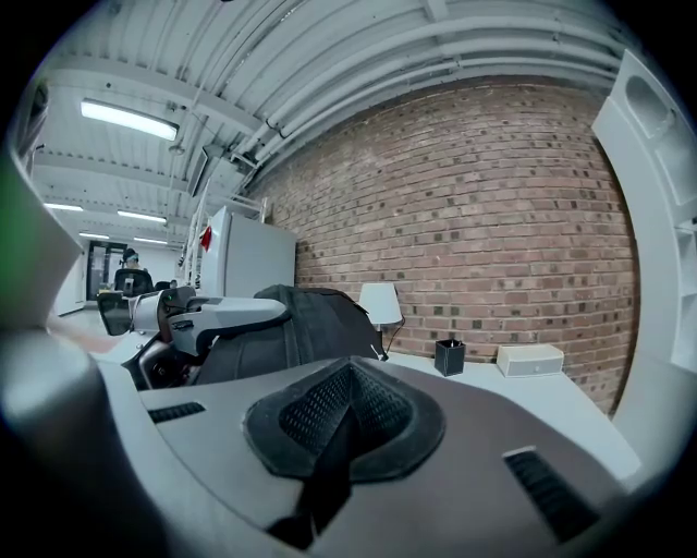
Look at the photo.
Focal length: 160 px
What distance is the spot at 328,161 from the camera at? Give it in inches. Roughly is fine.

46 inches

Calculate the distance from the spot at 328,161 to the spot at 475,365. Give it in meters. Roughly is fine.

1.63 meters

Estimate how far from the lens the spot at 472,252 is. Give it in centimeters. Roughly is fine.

65 centimeters

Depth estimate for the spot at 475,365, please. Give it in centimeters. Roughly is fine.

56 centimeters

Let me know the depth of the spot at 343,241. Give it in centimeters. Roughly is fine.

104 centimeters

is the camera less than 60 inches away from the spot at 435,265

yep

